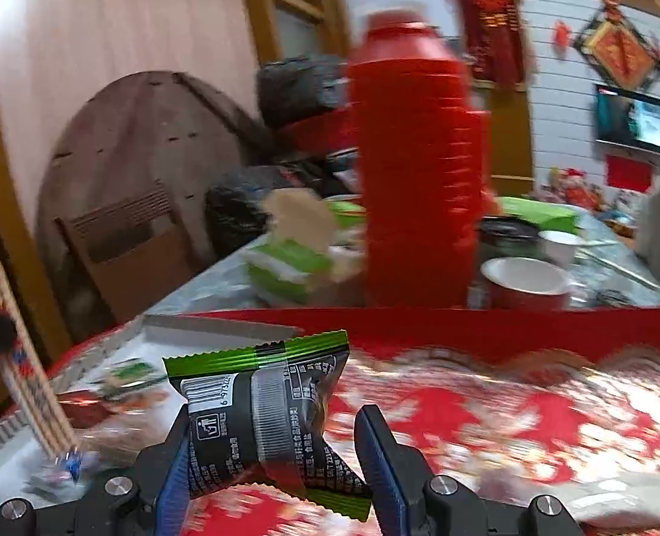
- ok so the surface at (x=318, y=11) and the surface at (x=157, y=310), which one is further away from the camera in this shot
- the surface at (x=318, y=11)
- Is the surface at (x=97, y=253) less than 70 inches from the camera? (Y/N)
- Y
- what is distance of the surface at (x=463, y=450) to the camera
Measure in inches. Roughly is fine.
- 10 inches
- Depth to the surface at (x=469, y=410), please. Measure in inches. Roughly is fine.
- 11 inches
